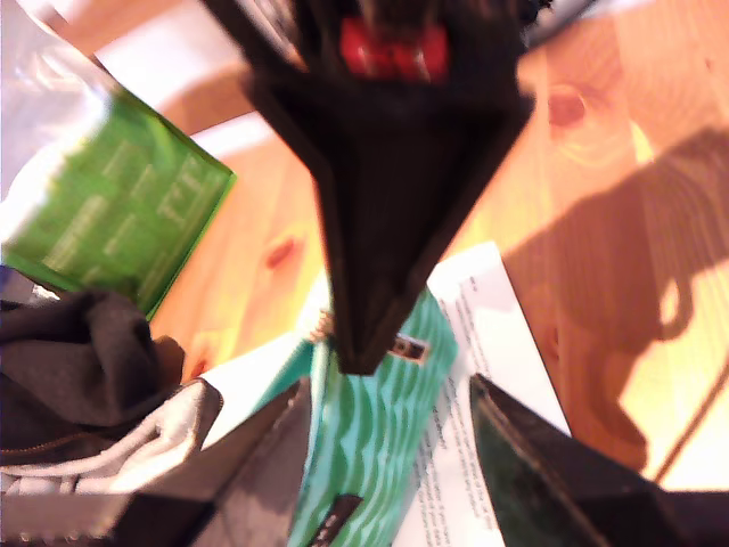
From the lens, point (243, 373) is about 36.2 cm away.
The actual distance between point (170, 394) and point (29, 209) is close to 16.6 cm.
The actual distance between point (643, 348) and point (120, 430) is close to 32.3 cm.
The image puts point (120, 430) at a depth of 35.0 cm.
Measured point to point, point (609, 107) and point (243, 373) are 29.8 cm apart.
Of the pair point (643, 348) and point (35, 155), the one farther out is point (35, 155).
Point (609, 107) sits 32.4 cm from the camera.
